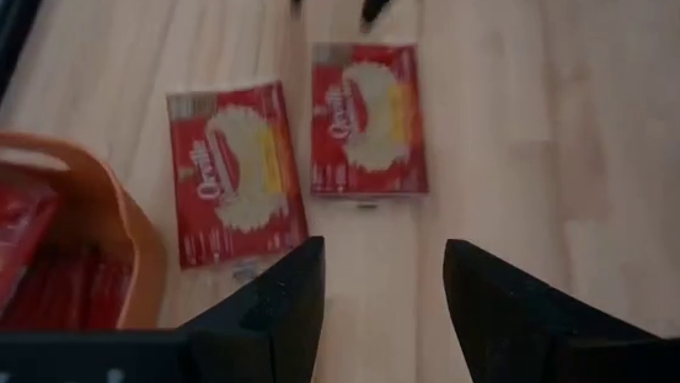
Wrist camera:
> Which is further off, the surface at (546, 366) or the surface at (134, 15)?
surface at (134, 15)
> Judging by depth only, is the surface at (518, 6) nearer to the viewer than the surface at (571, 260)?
no
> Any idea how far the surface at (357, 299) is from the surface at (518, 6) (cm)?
37.0
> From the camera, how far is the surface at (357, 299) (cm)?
33.2
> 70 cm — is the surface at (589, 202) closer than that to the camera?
yes
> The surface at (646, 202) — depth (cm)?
37.1
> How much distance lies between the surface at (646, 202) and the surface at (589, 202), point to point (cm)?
5.9
